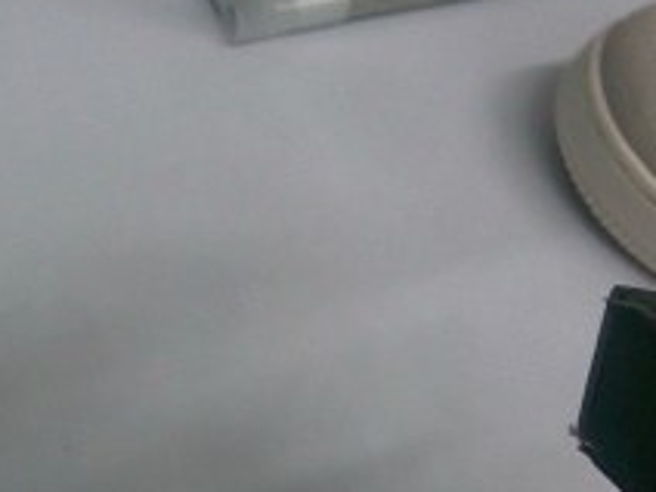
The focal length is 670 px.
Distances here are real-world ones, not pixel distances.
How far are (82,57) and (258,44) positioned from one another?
4.9cm

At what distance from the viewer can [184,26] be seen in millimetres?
186

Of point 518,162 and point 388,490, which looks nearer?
point 388,490

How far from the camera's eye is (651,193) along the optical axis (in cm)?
17.7

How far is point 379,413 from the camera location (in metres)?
0.143

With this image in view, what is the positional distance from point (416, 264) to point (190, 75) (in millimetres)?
76

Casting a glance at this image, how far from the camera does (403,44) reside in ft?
0.678

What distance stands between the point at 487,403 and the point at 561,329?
3.0 centimetres

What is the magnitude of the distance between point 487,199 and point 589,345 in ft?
0.140

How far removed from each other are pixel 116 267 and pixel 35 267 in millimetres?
17

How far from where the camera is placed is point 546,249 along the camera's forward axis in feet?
0.592

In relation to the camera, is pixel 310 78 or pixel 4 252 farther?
pixel 310 78

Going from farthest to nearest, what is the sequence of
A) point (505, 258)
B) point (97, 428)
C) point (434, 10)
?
point (434, 10), point (505, 258), point (97, 428)

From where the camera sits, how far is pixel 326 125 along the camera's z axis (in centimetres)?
18.1

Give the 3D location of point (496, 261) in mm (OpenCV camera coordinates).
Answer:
(40, 4, 174)

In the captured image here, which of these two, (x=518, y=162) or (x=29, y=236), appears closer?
(x=29, y=236)

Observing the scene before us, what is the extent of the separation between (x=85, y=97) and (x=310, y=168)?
0.060 m

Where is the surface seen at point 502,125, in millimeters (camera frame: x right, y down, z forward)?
(47, -33, 200)

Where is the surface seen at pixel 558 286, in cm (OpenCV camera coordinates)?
(5.4, 1.0, 17.5)

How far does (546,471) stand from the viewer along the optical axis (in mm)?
148

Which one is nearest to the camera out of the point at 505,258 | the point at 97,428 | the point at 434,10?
the point at 97,428

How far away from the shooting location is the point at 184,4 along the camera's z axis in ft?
0.625

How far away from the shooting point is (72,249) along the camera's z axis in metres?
0.141
